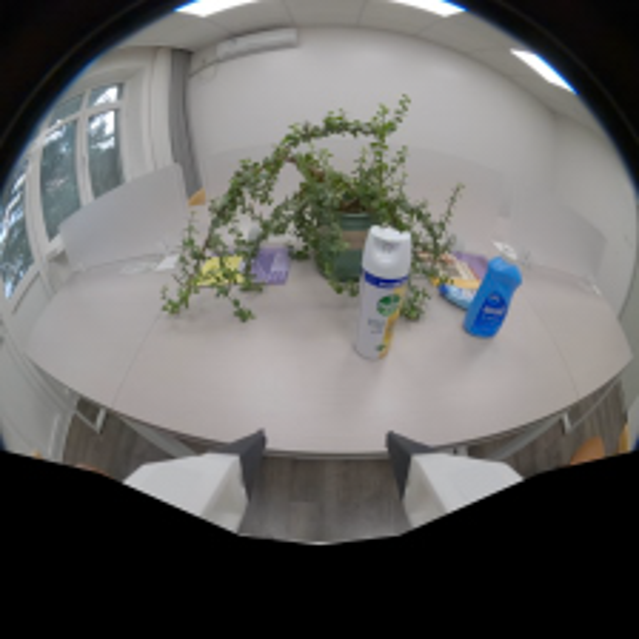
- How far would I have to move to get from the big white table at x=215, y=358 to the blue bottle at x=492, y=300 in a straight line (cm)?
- 51.3 centimetres
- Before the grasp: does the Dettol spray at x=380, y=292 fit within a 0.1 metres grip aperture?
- yes
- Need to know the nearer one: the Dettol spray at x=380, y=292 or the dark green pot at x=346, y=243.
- the Dettol spray
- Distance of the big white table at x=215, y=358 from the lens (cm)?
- 41.5 centimetres
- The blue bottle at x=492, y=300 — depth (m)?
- 0.375 metres
